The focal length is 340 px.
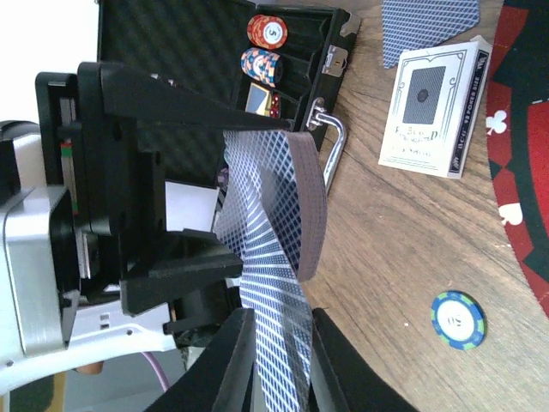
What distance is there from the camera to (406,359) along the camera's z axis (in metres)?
0.277

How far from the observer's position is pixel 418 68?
9.83 inches

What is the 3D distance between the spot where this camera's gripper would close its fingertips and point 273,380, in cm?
2.7

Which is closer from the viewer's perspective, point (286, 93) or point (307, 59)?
point (307, 59)

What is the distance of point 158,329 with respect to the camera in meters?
0.354

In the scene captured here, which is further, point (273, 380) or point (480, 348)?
point (480, 348)

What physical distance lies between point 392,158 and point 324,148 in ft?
0.394

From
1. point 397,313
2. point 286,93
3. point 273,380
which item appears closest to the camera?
point 273,380

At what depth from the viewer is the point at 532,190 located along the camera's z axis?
197 mm

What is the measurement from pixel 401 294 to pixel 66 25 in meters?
0.545

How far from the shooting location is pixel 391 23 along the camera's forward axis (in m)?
0.298

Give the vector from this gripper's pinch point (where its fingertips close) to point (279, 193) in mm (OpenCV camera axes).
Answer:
(1, -39, 36)

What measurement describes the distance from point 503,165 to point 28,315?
0.827ft

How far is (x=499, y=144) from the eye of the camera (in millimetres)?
214

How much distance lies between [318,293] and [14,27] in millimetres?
527

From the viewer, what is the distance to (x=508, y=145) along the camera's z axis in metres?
0.209

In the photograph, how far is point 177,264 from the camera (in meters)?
0.158

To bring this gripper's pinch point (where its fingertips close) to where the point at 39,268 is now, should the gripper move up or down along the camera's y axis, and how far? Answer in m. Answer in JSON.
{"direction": "up", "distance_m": 0.018}

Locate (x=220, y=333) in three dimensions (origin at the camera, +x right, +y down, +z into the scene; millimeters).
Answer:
(-12, 28, 74)

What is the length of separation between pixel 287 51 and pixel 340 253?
0.877ft

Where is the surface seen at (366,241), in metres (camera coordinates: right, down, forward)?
(0.090, 0.034, 0.321)

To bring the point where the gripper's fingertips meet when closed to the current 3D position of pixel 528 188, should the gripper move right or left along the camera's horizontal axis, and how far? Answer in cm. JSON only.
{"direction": "right", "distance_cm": 15.2}

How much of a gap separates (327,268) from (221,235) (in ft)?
0.708

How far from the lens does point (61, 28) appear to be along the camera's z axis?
0.463m

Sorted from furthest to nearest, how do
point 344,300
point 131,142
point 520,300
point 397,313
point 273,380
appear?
point 344,300, point 397,313, point 520,300, point 131,142, point 273,380

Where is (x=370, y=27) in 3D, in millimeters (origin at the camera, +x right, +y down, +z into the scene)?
(94, -173, 322)
